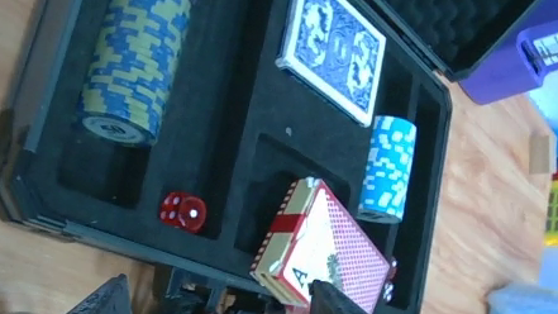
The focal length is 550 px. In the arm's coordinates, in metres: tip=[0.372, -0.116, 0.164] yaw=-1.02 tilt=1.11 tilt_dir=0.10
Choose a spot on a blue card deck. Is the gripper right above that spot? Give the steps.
Blue card deck: pixel (332, 42)
Going straight down, the gripper lands at: (7, 272)
Error right in the image ≈ 0.169 m
Error up in the image ≈ 0.141 m
Image right, in the arm's axes = (cos(yaw), sin(yaw)) = (cos(-1.02), sin(-1.02)) = (0.523, -0.852)
Image up, in the arm's axes = (-sin(yaw), cos(yaw)) = (0.852, 0.523)
Move = error right × image right + error up × image up = 0.169 × (0.523, -0.852) + 0.141 × (0.852, 0.523) = (0.209, -0.070) m
New position = tip + move = (0.372, -0.116) + (0.209, -0.070) = (0.581, -0.186) m
Distance to move = √(0.209² + (-0.070)²) = 0.220 m
Lined up (within 0.02 m)? 0.220 ≥ 0.02, so no
